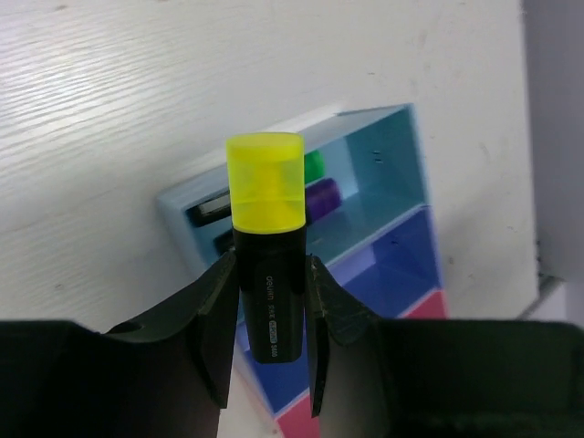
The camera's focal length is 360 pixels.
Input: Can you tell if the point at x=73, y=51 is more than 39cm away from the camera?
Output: Nope
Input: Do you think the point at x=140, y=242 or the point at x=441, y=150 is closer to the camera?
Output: The point at x=140, y=242
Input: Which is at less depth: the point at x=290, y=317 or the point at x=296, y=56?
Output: The point at x=290, y=317
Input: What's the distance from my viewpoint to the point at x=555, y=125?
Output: 47.0cm
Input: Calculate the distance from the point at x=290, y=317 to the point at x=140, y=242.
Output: 13.4cm
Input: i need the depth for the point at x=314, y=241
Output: 26.6cm
